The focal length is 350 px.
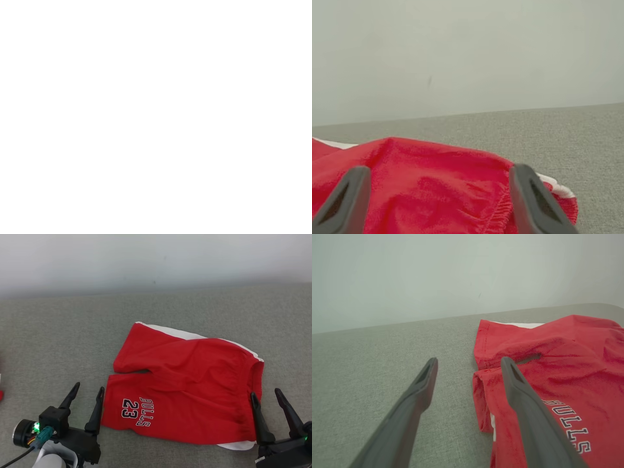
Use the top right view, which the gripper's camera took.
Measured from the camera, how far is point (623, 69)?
56.9 cm

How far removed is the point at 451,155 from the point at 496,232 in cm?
7.9

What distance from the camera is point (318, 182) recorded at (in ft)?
0.81

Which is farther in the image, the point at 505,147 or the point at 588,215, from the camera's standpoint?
the point at 505,147

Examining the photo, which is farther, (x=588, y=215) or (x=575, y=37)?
(x=575, y=37)

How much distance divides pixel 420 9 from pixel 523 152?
1.081 ft

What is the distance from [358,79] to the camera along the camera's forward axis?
617mm

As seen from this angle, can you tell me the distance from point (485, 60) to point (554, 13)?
0.12 m

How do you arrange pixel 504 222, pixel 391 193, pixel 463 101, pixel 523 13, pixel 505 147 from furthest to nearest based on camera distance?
pixel 463 101 > pixel 523 13 > pixel 505 147 > pixel 391 193 > pixel 504 222

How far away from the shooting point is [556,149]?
0.33m

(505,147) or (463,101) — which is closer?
(505,147)

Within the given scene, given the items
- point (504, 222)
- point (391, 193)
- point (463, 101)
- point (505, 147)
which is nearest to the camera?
point (504, 222)

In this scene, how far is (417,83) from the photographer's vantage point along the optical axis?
24.01 inches

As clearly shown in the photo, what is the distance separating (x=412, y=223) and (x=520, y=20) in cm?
41.4

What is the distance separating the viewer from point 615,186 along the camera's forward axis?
273 millimetres

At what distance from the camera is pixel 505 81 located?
59.5cm

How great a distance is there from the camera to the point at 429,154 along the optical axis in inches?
10.54

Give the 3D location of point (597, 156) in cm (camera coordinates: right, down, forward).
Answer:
(11.5, 3.6, 31.5)

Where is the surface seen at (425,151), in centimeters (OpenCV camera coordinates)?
(-3.3, 2.7, 26.9)

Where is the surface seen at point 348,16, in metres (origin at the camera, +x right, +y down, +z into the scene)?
(-0.192, -0.160, 0.580)

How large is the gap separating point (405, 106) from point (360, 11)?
6.56 inches

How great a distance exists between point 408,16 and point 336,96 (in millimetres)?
197

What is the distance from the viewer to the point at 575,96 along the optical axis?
0.59 meters
